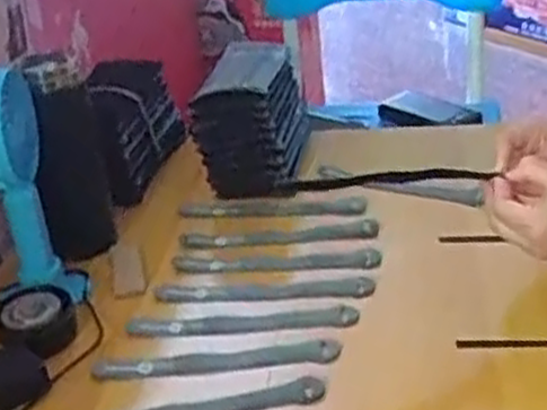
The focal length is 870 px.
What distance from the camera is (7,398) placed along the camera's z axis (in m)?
0.695

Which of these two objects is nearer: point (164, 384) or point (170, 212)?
point (164, 384)

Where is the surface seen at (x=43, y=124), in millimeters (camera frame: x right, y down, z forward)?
(-211, -74, 810)

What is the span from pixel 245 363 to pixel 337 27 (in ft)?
7.544

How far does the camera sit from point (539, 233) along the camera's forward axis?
26.34 inches

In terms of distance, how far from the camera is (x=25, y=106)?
30.57 inches

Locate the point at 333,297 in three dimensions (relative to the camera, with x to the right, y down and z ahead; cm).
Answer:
(5.4, 8.3, 78.1)

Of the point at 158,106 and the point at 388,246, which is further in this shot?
the point at 158,106

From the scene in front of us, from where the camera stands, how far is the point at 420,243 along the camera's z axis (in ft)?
2.791

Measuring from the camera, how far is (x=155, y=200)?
92.8cm

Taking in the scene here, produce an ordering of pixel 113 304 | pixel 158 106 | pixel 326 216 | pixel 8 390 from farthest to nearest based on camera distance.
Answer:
pixel 158 106
pixel 326 216
pixel 113 304
pixel 8 390

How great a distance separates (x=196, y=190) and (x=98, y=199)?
0.115 metres

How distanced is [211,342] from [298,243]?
0.169 m

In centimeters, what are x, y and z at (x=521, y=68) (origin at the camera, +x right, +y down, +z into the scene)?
(79.0, -43.4, 272.6)

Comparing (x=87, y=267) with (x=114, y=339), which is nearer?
(x=114, y=339)

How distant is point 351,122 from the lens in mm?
1329

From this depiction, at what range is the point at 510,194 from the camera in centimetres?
69.1

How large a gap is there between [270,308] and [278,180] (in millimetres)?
217

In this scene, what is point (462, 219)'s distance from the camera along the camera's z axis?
2.879 ft

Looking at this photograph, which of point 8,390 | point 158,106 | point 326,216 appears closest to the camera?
point 8,390

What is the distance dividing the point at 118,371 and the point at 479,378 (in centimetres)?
30.8

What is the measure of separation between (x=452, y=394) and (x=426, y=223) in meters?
0.182

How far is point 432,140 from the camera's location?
0.994 m
